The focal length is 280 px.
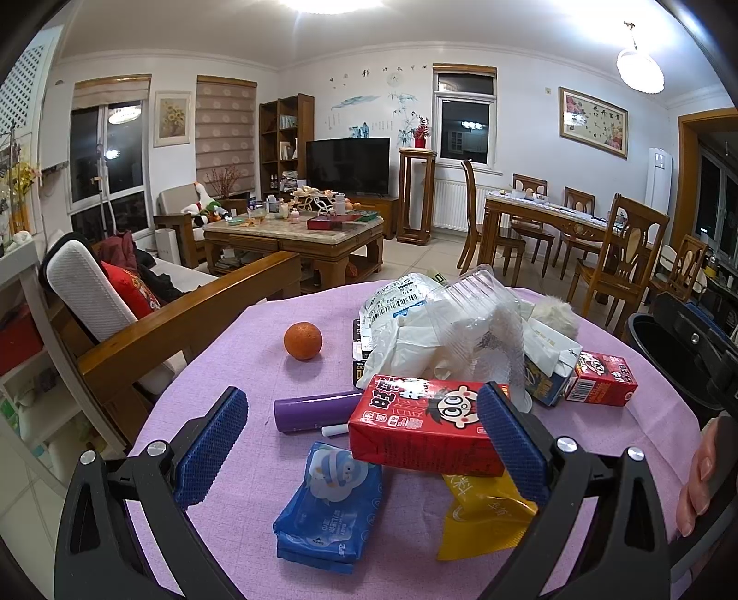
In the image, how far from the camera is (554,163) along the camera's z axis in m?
2.625

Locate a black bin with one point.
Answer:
[663, 350]

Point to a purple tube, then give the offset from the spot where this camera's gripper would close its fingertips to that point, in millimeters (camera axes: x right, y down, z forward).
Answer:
(314, 412), offset (-37, 47, 82)

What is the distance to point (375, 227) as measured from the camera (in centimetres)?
218.9

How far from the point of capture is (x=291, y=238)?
6.022 ft

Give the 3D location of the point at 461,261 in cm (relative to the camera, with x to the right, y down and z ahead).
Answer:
(95.4, -45.5, 259.8)

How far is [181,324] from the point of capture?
27.44 inches

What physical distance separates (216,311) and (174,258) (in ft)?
7.918

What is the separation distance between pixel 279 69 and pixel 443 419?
5.479 meters

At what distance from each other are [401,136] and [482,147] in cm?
108.2

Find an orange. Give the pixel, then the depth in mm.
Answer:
[301,341], 279 mm

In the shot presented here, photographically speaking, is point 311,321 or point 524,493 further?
point 311,321

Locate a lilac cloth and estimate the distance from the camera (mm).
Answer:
(239, 467), 179 mm

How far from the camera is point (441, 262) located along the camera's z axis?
283.7cm

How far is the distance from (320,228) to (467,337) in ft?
6.084

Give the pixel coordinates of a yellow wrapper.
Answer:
(484, 517)

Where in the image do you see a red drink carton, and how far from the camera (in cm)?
(414, 427), 13.3 cm

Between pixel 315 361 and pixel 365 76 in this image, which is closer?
pixel 315 361

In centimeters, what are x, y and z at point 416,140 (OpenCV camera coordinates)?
(64.5, -200.5, 294.6)

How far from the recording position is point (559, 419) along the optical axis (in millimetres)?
209

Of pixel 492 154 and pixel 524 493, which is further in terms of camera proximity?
pixel 492 154

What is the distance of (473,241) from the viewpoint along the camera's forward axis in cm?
222.5

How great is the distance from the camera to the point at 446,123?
10.149 ft
